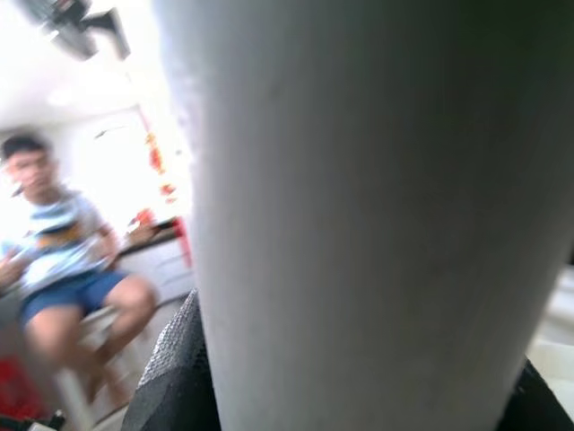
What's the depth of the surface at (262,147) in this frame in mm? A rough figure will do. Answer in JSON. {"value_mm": 44}
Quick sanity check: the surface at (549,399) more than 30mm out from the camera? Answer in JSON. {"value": true}
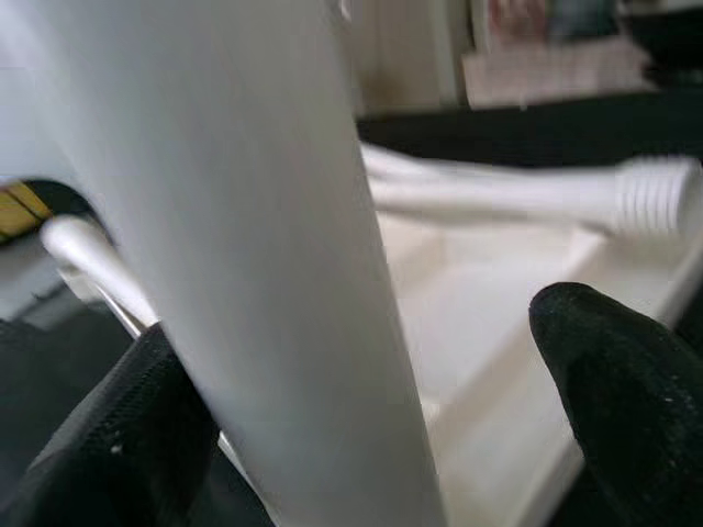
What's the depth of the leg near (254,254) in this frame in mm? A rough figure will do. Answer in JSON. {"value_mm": 55}
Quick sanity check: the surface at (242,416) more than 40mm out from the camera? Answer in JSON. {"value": true}
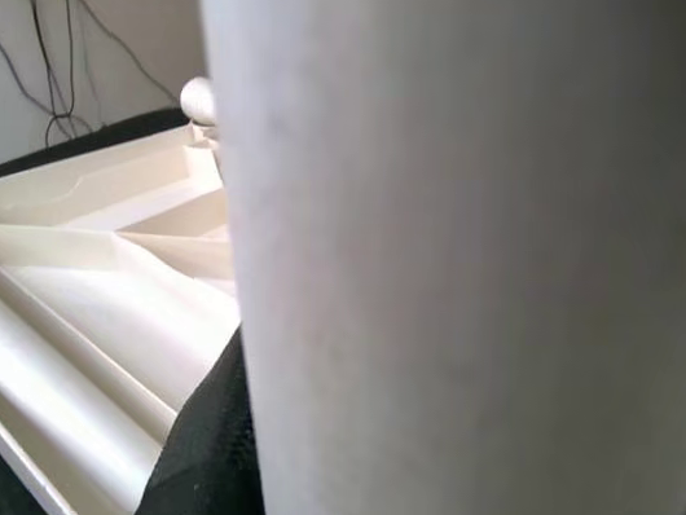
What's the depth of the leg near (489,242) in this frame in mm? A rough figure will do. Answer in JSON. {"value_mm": 49}
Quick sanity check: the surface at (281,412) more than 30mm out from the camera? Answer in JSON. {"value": true}
